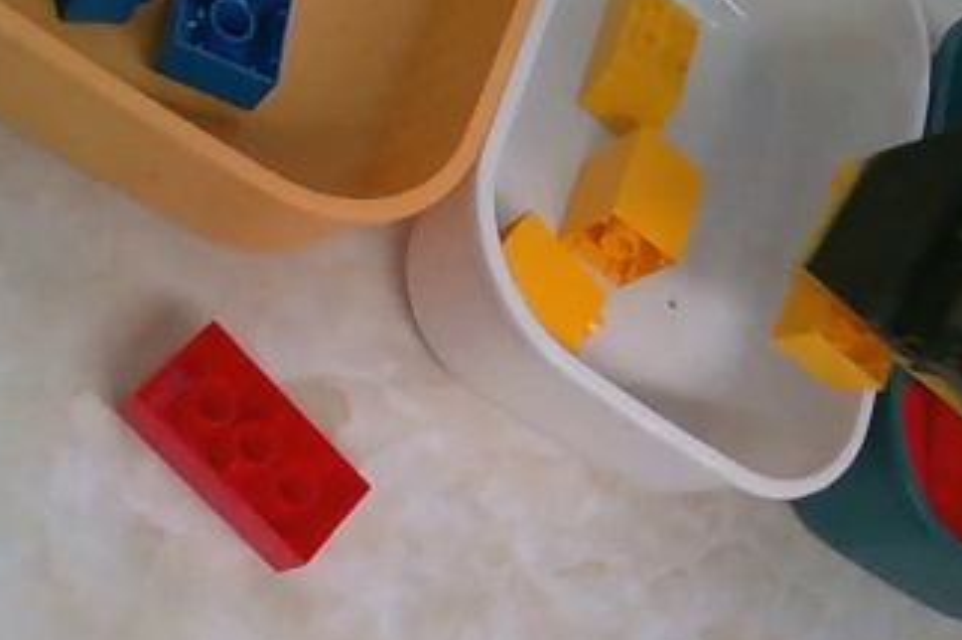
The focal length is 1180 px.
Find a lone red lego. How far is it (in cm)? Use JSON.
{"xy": [245, 445], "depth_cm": 31.6}
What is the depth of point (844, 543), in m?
0.453
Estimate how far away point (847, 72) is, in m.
0.474
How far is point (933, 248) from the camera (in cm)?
28.4
